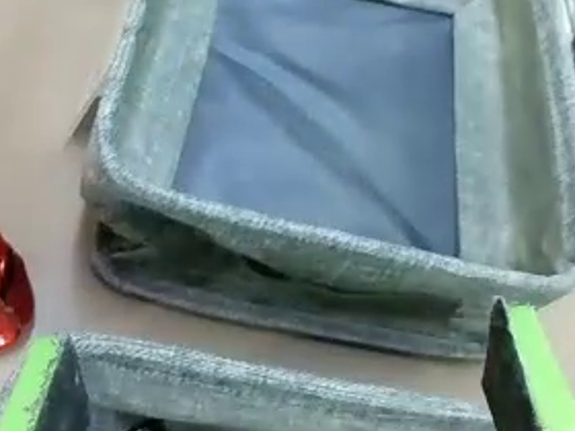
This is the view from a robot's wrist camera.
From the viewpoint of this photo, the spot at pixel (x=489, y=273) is 298 mm away.
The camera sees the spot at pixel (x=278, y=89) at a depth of 434 mm.
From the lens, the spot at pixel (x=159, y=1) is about 369 mm away.
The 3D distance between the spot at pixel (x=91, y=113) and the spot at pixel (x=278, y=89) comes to 110 mm.
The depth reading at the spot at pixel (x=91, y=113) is 403 mm.
